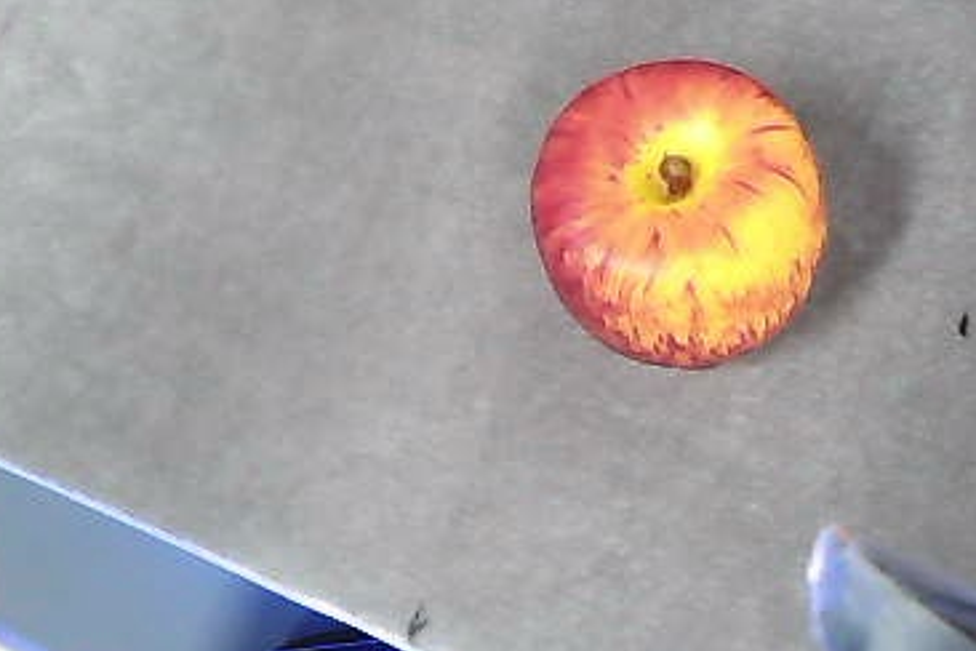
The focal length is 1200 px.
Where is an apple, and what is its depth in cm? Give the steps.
Position in the image: (676, 180)
Opposite edges: (620, 74), (740, 353)
Size in pixels = sqrt((740 - 620)^2 + (353 - 74)^2) = 304 px
Physical size: about 7.3 cm
Distance from the camera = focal length * physical size / size in pixels = 1200 * 7.3 / 304 = 28.8 cm
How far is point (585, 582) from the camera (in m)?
0.323
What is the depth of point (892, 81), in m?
0.329
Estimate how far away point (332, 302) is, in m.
0.375
